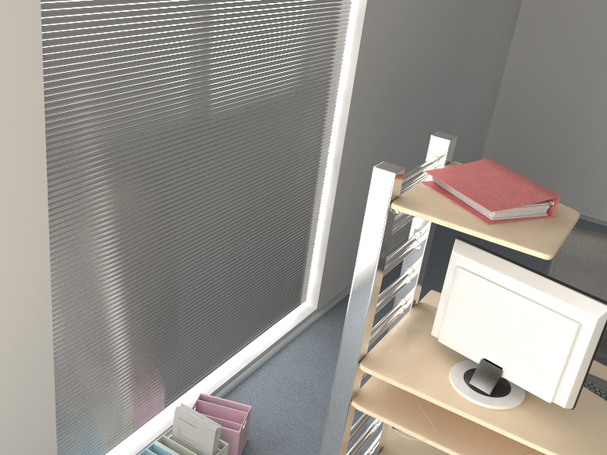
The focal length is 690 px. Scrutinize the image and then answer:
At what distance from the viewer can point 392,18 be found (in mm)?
3797

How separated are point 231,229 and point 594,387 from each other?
162 centimetres

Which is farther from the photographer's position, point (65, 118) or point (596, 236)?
point (596, 236)

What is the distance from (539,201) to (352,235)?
7.52 ft

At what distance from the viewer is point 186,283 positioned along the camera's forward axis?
2.97 meters

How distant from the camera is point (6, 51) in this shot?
1.76 m

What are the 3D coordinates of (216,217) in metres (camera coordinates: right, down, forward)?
(-0.38, -0.04, 3.01)

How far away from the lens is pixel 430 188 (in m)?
2.21

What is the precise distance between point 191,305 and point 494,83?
407 centimetres

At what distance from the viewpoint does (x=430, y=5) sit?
4.21 meters

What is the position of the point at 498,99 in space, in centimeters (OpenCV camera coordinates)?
(176, -116, 637)

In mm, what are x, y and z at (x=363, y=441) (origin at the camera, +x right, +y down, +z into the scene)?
(242, 871, 2818)

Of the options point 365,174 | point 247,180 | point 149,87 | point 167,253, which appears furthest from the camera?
point 365,174

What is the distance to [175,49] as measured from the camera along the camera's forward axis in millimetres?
2435

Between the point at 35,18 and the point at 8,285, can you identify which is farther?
the point at 8,285

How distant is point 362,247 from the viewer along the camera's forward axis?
216cm

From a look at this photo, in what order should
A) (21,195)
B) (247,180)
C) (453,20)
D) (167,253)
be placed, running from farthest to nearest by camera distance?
(453,20)
(247,180)
(167,253)
(21,195)

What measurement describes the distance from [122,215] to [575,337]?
1543mm

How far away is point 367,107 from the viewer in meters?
3.89

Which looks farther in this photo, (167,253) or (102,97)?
(167,253)

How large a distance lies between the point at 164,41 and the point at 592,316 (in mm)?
1616

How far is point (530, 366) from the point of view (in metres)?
2.17

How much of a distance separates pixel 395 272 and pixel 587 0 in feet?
9.43
